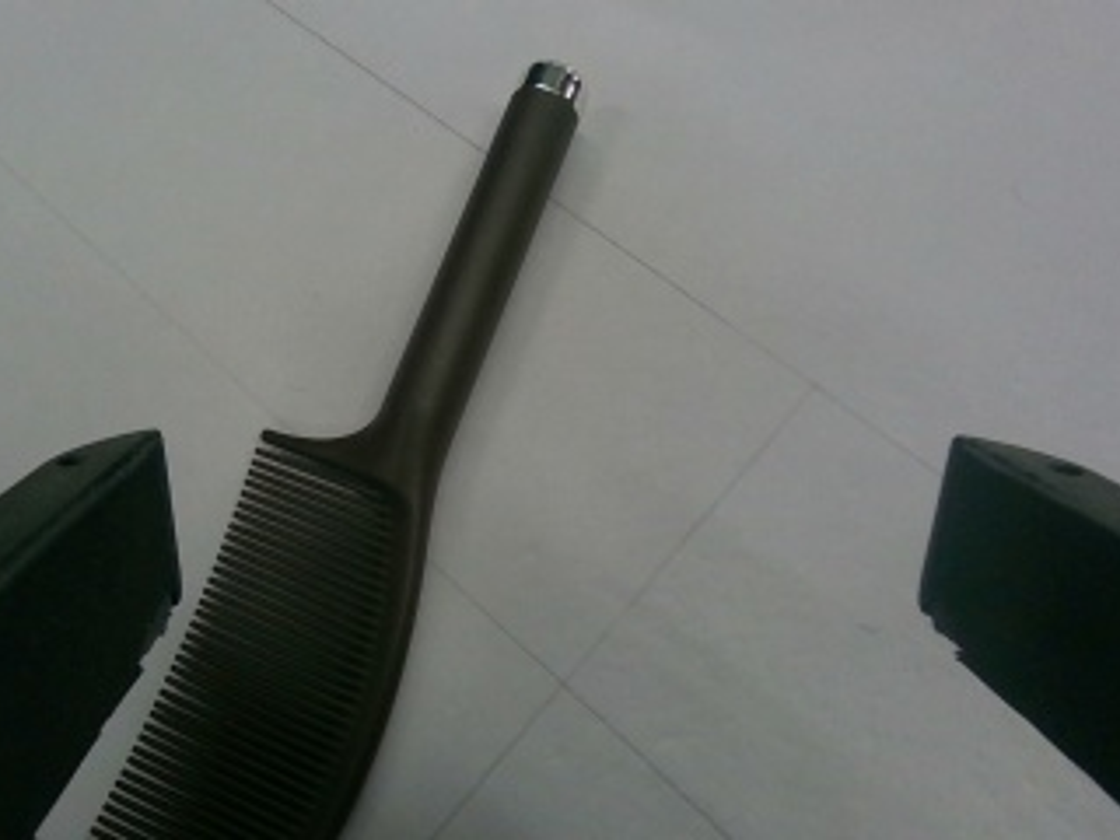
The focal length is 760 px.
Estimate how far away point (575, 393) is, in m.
0.188
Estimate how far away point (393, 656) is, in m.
0.168
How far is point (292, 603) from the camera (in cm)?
17.6
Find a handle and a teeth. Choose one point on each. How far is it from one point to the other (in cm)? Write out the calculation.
Handle: pixel (418, 421), depth ≈ 17.6 cm
Teeth: pixel (243, 754), depth ≈ 16.8 cm
Gap in the image plane ≈ 8.3 cm
Depth gap = 17.6 − 16.8 = 0.8 cm
Distance = √(gap in the image plane² + depth gap²) = √(8.3² + 0.8²) = 8.3 cm
